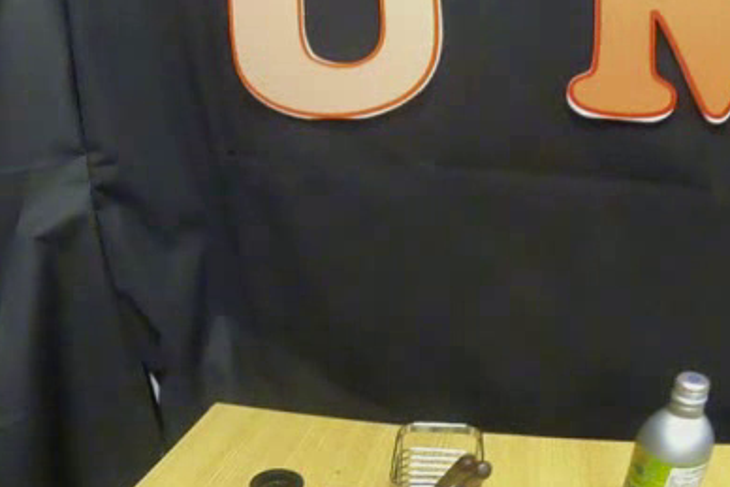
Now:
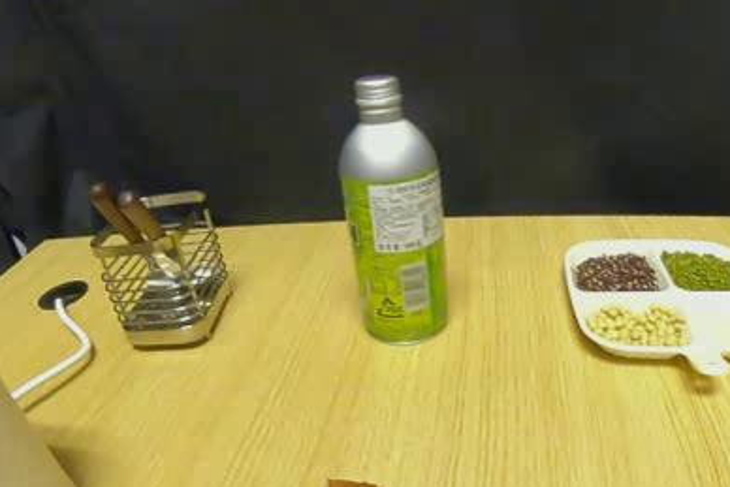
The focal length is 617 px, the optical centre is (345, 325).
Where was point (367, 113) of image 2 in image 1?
[678, 406]
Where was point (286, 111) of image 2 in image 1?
[484, 317]
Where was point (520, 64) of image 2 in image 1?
[711, 301]
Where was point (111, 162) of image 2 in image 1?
[258, 315]
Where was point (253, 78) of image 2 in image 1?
[462, 274]
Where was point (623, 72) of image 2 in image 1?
out of view
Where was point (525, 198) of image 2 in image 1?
hidden
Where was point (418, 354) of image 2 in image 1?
out of view
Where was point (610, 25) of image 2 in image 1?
out of view
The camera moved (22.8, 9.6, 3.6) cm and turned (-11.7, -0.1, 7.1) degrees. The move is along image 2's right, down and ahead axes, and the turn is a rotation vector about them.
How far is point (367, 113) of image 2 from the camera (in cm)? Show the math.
In image 1: (678, 406)
Lens distortion: too large to triangulate
Estimated depth ≈ 35.7 cm
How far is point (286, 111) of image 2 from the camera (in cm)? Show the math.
In image 1: (484, 317)
Lens distortion: too large to triangulate
Estimated depth ≈ 67.0 cm
